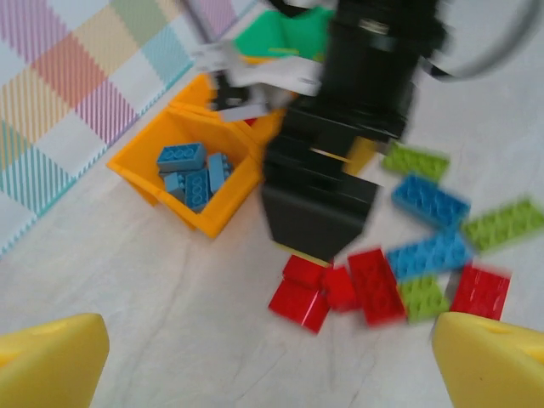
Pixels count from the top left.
**Would you say the blue lego at column 443, row 252 is narrower than 0.02 meters?
(a) No (b) Yes**
a

**Does the blue lego at column 443, row 252 need to move down or up in the image so that it reaches the small green brick at column 405, row 161?
(a) up (b) down**
a

**What displacement of the blue brick at column 418, row 195, in camera-frame left/right, up/down and forward/back, would make it coincide with the blue lego at column 443, row 252?
(a) right by 0.004 meters; down by 0.051 meters; back by 0.039 meters (b) right by 0.004 meters; up by 0.051 meters; back by 0.039 meters**
a

